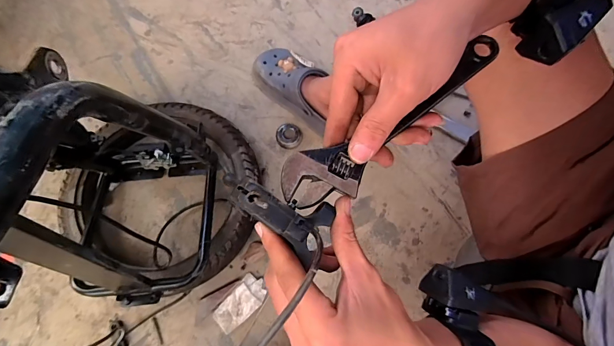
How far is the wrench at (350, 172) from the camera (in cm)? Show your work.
Opposite edges: (282, 190), (498, 52)
Actual size across the line of sight ≈ 19.1 cm
Apparent size = √((498 − 282)² + (190 − 52)²) = 256 px
Focal length ≈ 320 px
Distance from the camera = focal length × actual size / apparent size = 320 × 19.1 / 256 = 23.9 cm
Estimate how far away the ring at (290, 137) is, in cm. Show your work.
Opposite edges: (275, 136), (302, 136)
Actual size across the line of sight ≈ 5.8 cm
Apparent size = 302 − 275 = 27 px
Distance from the camera = focal length × actual size / apparent size = 320 × 5.8 / 27 = 68.7 cm
